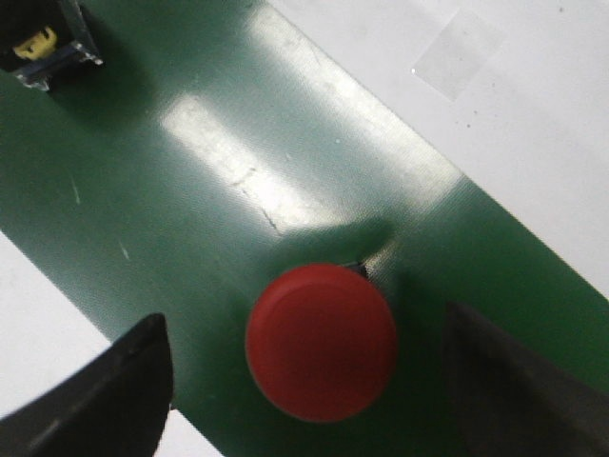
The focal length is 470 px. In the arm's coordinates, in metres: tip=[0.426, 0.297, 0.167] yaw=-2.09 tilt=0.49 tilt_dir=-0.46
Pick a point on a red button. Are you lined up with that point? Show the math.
Red button: pixel (322, 340)
Where the gripper would land: (313, 346)
Error right in the picture ≈ 0.003 m
Error up in the picture ≈ 0.001 m
Picture right, in the arm's axes = (cos(yaw), sin(yaw)) = (cos(-2.09), sin(-2.09)) = (-0.496, -0.868)
Picture up, in the arm's axes = (-sin(yaw), cos(yaw)) = (0.868, -0.496)
Move = error right · picture right + error up · picture up = 0.003 · (-0.496, -0.868) + 0.001 · (0.868, -0.496) = (-0.001, -0.003) m
New position = tip + move = (0.426, 0.297) + (-0.001, -0.003) = (0.425, 0.294) m
Length of the move = √((-0.001)² + (-0.003)²) = 0.003 m
Lined up (within 0.02 m)? 0.003 < 0.02, so yes
